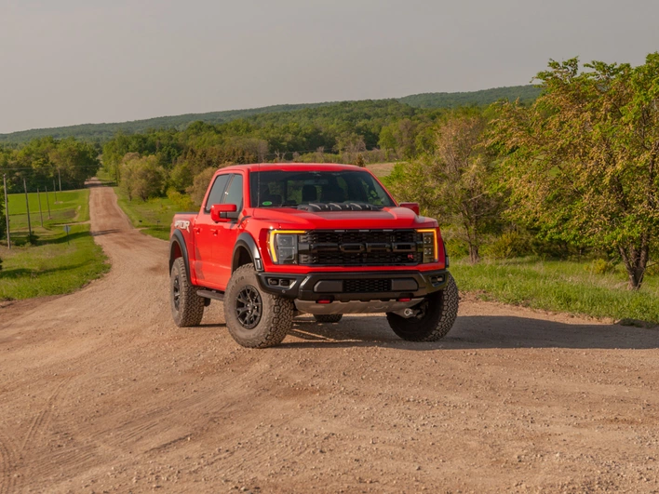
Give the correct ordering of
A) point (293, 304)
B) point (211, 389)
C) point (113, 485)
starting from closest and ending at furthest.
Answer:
point (113, 485)
point (211, 389)
point (293, 304)

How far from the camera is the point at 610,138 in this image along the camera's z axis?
3075 cm

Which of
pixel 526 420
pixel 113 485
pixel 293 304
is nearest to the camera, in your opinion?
pixel 113 485

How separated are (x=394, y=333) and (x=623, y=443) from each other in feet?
17.7

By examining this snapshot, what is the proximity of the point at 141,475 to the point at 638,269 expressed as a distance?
108 ft

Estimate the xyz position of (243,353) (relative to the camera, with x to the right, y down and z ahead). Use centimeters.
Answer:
(-100, 123, 890)

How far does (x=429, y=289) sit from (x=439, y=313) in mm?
633

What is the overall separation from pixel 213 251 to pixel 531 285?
8.10 metres

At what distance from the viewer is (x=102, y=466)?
5330 mm

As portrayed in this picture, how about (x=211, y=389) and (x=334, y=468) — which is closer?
(x=334, y=468)

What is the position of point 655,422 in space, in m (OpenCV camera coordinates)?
(2.62, 1.41, 6.24)

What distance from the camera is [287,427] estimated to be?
20.1ft

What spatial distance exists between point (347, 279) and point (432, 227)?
1287mm

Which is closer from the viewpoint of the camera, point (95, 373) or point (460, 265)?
point (95, 373)

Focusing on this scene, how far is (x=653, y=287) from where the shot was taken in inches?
1379

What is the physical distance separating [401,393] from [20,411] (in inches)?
137

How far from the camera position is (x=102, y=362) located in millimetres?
9100

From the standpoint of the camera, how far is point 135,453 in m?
5.60

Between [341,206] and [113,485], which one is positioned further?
[341,206]

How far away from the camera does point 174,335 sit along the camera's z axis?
36.1ft

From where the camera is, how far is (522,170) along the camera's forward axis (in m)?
34.5

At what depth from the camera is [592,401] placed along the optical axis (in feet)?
22.6

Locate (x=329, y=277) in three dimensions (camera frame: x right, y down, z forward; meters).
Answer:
(0.00, 0.34, 8.63)
